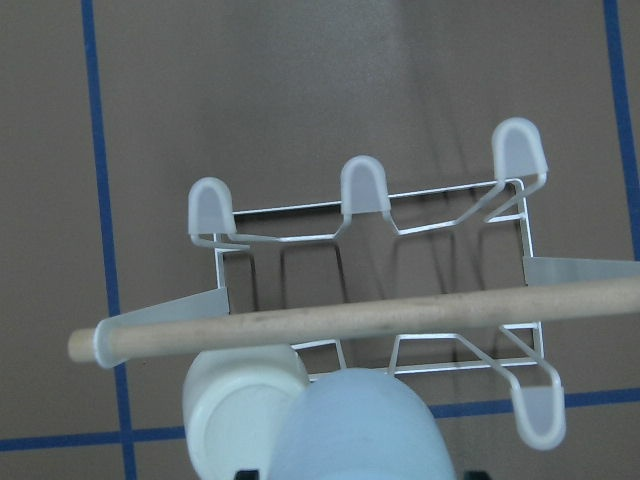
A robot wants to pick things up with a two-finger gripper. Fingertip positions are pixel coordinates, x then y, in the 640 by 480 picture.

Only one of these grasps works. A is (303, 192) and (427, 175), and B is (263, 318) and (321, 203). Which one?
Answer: A

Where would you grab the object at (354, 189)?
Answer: [[322, 200], [408, 188]]

